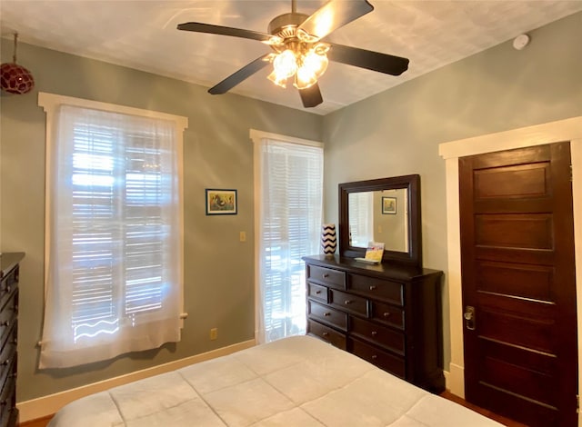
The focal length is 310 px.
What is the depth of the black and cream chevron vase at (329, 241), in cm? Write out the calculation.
Opposite edges: (329, 223), (329, 255)
Real size ≈ 36.3 cm
Size in pixels = 255 - 223 = 32 px
Depth = focal length · real size / size in pixels = 310 · 36.3 / 32 = 351.7 cm
